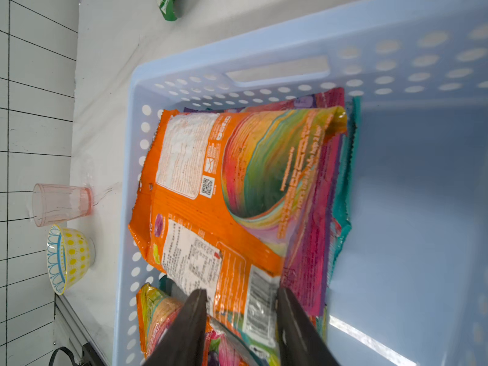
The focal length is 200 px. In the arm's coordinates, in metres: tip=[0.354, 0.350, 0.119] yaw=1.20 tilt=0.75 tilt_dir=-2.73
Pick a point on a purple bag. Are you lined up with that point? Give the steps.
Purple bag: at (313, 221)
Spot straight below the gripper: (250, 293)
Error right in the image ≈ 0.024 m
Error up in the image ≈ 0.032 m
Image right, in the arm's axes = (cos(yaw), sin(yaw)) = (cos(1.20), sin(1.20)) = (0.362, 0.932)
Image up, in the arm's axes = (-sin(yaw), cos(yaw)) = (-0.932, 0.362)
Move = error right × image right + error up × image up = 0.024 × (0.362, 0.932) + 0.032 × (-0.932, 0.362) = (-0.021, 0.034) m
Target = tip + move = (0.354, 0.350) + (-0.021, 0.034) = (0.333, 0.384) m
Distance to move = √((-0.021)² + 0.034²) = 0.040 m
Lined up (within 0.02 m)? 0.040 ≥ 0.02, so no
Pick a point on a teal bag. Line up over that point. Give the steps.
Teal bag: at (341, 203)
Spot straight below the gripper: (250, 293)
Error right in the image ≈ 0.033 m
Error up in the image ≈ 0.041 m
Image right, in the arm's axes = (cos(yaw), sin(yaw)) = (cos(1.20), sin(1.20)) = (0.362, 0.932)
Image up, in the arm's axes = (-sin(yaw), cos(yaw)) = (-0.932, 0.362)
Move = error right × image right + error up × image up = 0.033 × (0.362, 0.932) + 0.041 × (-0.932, 0.362) = (-0.026, 0.046) m
Target = tip + move = (0.354, 0.350) + (-0.026, 0.046) = (0.328, 0.396) m
Distance to move = √((-0.026)² + 0.046²) = 0.053 m
Already lined up (within 0.02 m)? 0.053 ≥ 0.02, so no
